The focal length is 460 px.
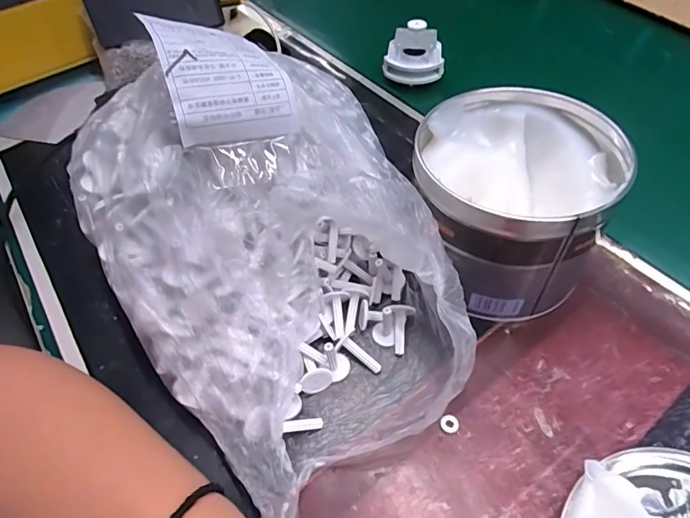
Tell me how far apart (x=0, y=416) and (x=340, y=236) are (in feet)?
0.706

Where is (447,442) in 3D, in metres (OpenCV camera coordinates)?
(0.060, 0.108, 0.274)

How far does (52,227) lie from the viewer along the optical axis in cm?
39.9

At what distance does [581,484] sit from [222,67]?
304mm

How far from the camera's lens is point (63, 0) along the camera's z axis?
0.480 m

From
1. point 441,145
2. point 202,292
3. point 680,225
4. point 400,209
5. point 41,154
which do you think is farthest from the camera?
point 680,225

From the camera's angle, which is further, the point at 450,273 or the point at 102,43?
the point at 102,43

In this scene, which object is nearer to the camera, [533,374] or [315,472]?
[315,472]

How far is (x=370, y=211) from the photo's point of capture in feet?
0.843

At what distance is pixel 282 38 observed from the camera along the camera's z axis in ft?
1.876

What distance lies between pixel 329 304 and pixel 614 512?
7.90 inches

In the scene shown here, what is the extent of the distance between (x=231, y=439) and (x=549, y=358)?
0.204 meters

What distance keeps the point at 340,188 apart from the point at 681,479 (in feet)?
0.808

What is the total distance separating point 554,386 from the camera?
0.954ft

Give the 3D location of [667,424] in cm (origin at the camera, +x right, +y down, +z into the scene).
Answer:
(19.1, 9.7, 27.4)

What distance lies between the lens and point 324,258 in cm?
31.9

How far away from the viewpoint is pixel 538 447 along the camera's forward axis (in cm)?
26.9

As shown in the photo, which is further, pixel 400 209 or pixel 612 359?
pixel 612 359

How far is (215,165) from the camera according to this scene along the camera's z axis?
28.2 cm

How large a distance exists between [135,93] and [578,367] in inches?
13.57

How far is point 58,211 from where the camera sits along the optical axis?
1.330ft

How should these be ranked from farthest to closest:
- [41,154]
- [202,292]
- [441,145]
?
[41,154] > [441,145] > [202,292]

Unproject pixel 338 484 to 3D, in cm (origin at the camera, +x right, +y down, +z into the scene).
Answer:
(-0.4, 12.8, 26.4)
